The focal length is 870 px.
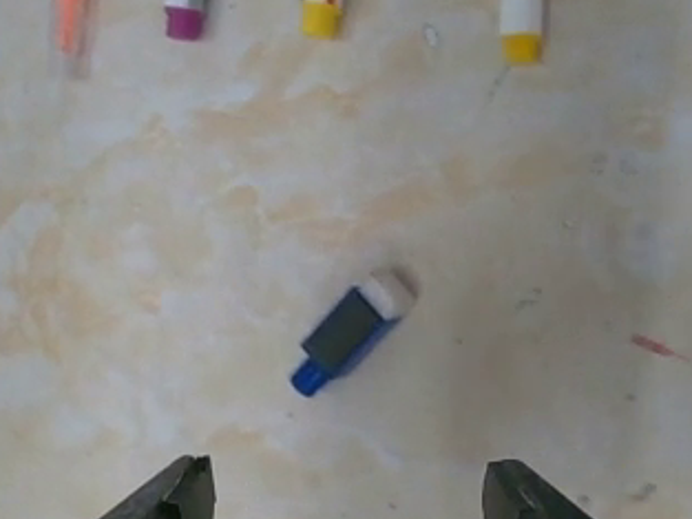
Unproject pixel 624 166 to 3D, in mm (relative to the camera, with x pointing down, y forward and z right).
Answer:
(-21, 199, 64)

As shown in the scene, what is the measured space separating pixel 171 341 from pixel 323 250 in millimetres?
59

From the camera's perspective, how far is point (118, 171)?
0.876 feet

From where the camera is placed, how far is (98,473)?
276 millimetres

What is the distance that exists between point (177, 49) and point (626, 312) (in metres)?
0.144

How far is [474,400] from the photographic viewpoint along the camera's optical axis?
0.217 meters

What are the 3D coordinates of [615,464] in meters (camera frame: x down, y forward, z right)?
(0.049, 0.201, 0.065)

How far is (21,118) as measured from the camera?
0.284 metres

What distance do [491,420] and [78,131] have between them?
0.154 m

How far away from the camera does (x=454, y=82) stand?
0.218 metres

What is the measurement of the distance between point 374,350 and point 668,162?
0.086 meters

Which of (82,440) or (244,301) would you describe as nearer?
(244,301)

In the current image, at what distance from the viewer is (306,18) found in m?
0.227

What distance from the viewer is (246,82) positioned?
9.63 inches

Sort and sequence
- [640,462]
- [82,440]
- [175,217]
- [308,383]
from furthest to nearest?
[82,440], [175,217], [308,383], [640,462]

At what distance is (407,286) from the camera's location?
8.86 inches

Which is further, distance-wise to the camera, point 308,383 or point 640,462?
point 308,383

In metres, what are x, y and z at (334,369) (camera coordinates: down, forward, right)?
(0.029, 0.223, -0.003)

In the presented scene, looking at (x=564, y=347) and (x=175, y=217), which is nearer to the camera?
(x=564, y=347)

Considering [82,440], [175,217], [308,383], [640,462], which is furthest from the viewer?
[82,440]

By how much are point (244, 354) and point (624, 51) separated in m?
0.128

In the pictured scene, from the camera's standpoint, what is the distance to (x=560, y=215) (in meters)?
0.206
